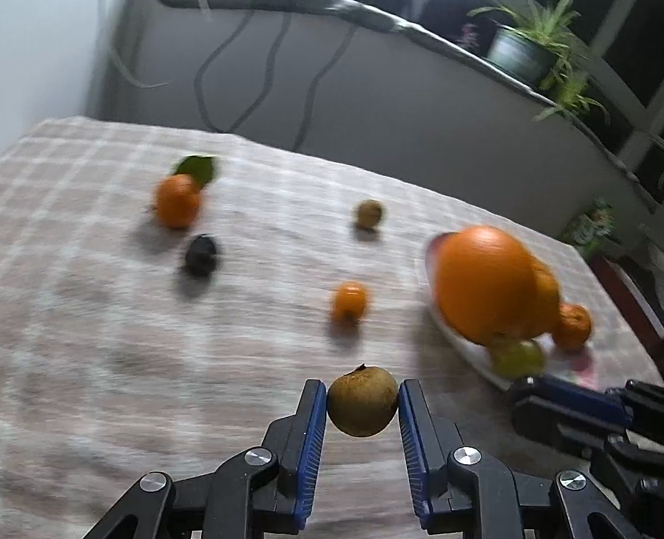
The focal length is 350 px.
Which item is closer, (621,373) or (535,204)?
(621,373)

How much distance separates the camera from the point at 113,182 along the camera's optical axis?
0.241m

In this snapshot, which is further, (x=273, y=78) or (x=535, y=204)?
(x=535, y=204)

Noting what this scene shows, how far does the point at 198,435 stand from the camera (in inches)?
5.38

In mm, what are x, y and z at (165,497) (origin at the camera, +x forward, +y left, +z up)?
(60, 39, -49)

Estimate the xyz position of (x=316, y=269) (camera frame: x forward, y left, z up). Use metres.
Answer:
(0.247, 0.011, 0.000)

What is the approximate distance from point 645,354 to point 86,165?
69.4 centimetres

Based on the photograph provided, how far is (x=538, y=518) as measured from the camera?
2.16 inches

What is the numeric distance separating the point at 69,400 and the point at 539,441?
213 millimetres

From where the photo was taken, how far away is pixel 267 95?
55.9cm

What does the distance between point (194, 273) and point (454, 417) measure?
0.592 feet

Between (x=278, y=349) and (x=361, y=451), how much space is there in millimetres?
70

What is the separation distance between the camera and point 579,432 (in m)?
0.105

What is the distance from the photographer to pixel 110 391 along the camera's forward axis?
0.442 ft

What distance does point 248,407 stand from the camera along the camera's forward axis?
0.510ft

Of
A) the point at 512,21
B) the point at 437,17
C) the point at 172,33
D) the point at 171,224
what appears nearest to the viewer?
the point at 171,224

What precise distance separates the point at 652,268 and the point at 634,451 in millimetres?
1361

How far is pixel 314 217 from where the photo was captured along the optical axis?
0.964 ft

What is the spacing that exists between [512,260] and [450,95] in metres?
0.561

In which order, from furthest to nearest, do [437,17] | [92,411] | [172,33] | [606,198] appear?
[437,17] → [606,198] → [172,33] → [92,411]

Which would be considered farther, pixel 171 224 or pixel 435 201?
pixel 435 201

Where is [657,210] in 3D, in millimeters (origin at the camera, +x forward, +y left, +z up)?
(804, -1094, 237)

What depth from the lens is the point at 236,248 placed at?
23.6 centimetres
